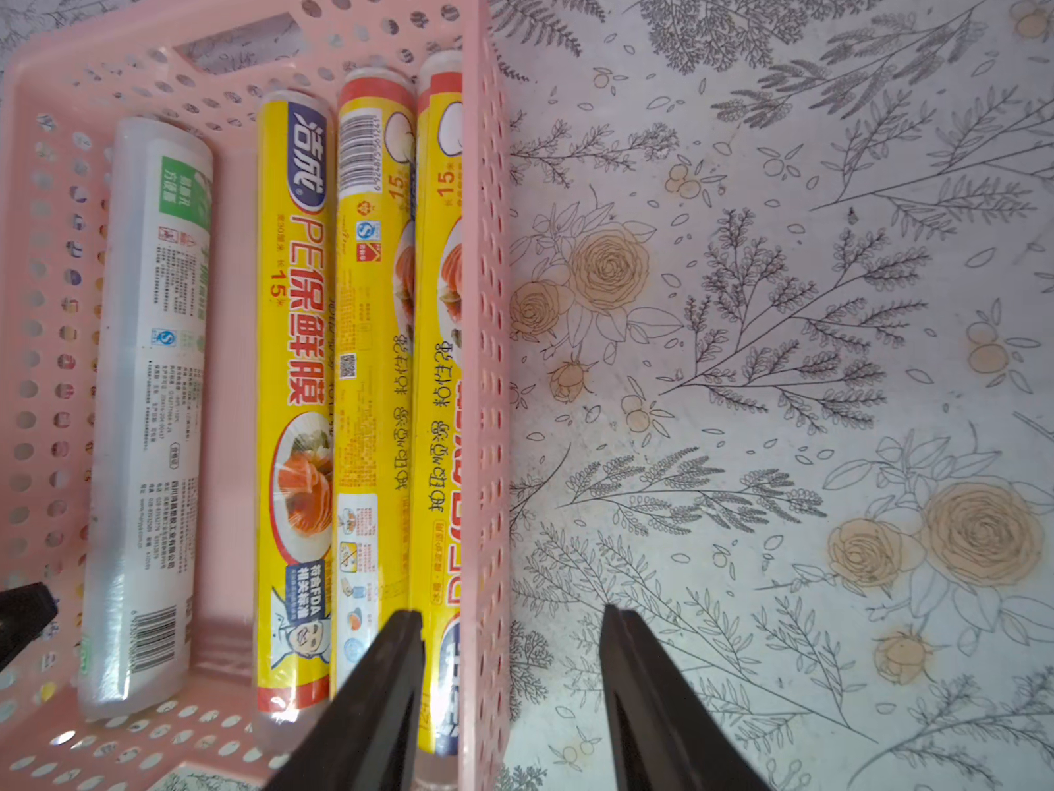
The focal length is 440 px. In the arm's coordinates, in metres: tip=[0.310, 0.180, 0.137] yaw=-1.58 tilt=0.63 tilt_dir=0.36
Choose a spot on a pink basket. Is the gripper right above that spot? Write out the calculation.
Pink basket: pixel (95, 72)
Where the gripper would land: (574, 533)
Error right in the image ~ -0.237 m
Error up in the image ~ 0.216 m
Image right, in the arm's axes = (cos(yaw), sin(yaw)) = (cos(-1.58), sin(-1.58)) = (-0.009, -1.000)
Image up, in the arm's axes = (-sin(yaw), cos(yaw)) = (1.000, -0.009)
Move = error right * image right + error up * image up = -0.237 * (-0.009, -1.000) + 0.216 * (1.000, -0.009) = (0.218, 0.235) m
Target = tip + move = (0.310, 0.180) + (0.218, 0.235) = (0.528, 0.415) m
Length of the move = sqrt(0.218**2 + 0.235**2) = 0.321 m
Lined up (within 0.02 m)? 0.321 >= 0.02, so no
